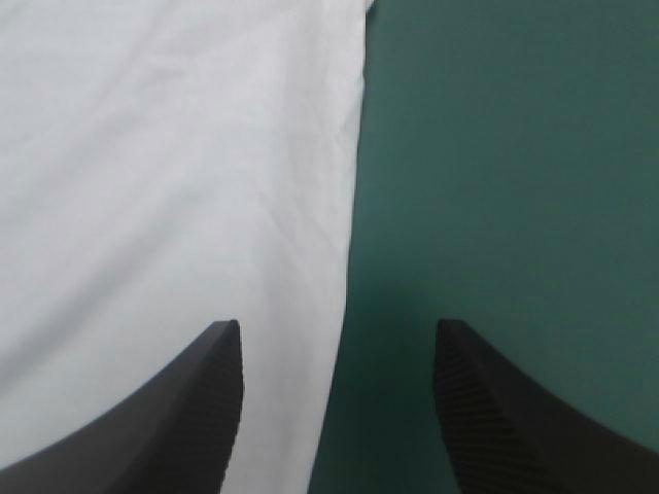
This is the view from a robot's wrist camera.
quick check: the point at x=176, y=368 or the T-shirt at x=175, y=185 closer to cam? The point at x=176, y=368
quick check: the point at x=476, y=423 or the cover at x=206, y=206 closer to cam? The point at x=476, y=423
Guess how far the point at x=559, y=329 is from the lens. About 17.7 cm
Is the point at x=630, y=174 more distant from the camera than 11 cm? Yes
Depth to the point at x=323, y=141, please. About 19.3 cm
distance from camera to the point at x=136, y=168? About 19.6 cm
